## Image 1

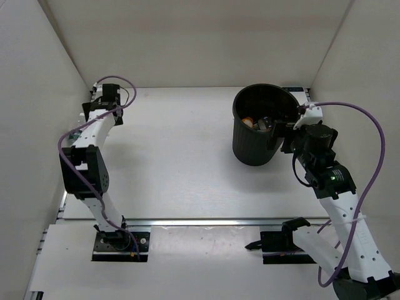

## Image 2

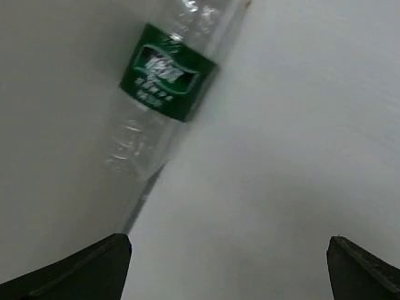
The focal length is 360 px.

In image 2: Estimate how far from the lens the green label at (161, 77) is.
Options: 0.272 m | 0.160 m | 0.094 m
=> 0.272 m
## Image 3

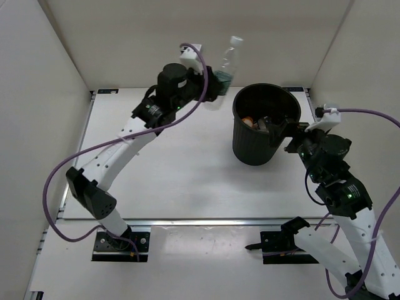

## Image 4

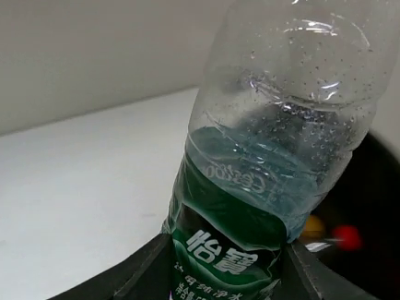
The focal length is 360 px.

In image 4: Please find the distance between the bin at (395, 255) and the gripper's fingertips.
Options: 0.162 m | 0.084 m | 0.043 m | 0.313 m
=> 0.313 m
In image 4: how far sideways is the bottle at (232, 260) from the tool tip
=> Right 0.003 m.
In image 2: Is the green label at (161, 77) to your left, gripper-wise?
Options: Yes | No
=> Yes
